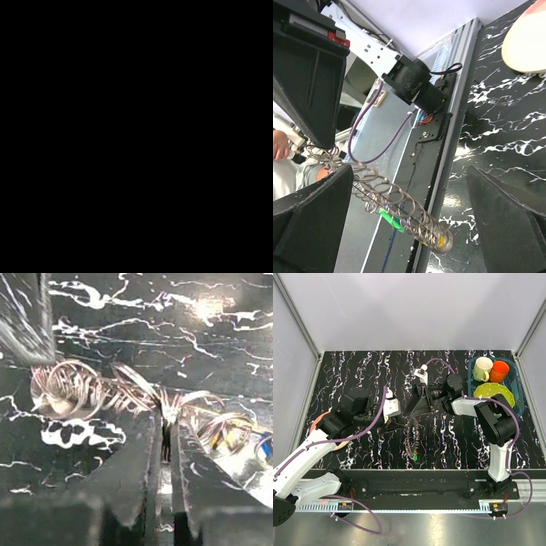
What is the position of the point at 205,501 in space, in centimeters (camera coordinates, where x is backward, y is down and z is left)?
(-8.2, 1.6, -1.2)

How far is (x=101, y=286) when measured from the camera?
17.14 inches

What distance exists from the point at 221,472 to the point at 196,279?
0.360m

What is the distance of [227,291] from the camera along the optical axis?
0.423 meters

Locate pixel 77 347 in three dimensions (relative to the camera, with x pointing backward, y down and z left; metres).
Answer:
(-0.423, -0.057, 0.052)

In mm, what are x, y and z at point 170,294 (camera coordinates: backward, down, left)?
(-427, -108, -32)

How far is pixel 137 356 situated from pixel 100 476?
32.4 cm

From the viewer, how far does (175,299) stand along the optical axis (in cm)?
42.6

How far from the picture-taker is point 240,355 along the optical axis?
0.407m

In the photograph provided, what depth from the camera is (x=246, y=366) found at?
40.4 centimetres

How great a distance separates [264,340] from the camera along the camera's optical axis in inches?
16.08

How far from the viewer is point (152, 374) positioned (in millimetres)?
410

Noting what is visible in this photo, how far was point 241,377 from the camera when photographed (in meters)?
0.402

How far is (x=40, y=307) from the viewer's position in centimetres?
17.2
